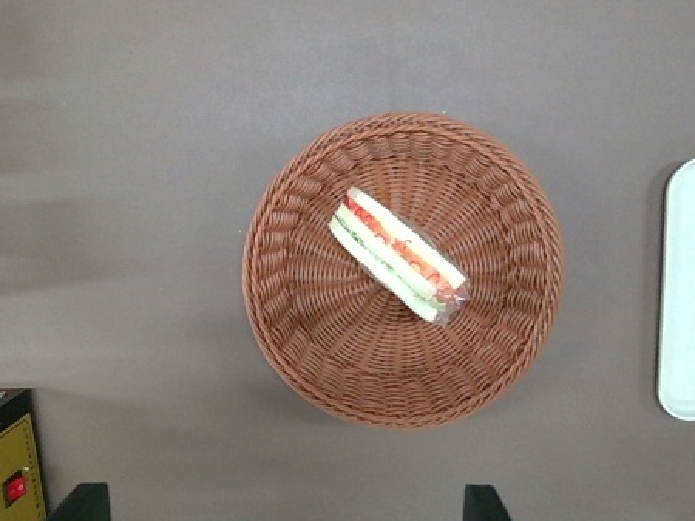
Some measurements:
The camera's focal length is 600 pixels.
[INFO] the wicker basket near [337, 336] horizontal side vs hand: right
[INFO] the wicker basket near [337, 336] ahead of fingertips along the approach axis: 0.441 m
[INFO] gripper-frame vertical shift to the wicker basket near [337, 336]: down by 0.056 m
